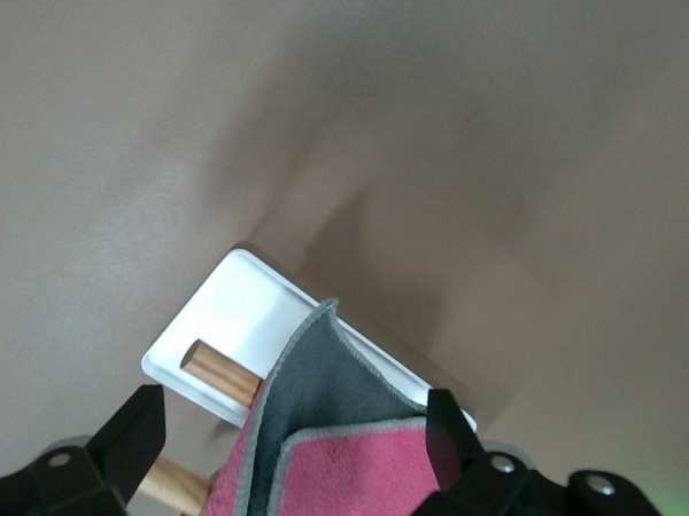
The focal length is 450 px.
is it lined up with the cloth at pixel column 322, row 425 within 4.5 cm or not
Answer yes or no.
Yes.

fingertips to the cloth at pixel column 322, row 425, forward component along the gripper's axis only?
Roughly 38 mm.

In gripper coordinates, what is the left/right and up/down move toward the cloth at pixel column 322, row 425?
Right 9 mm, down 24 mm.

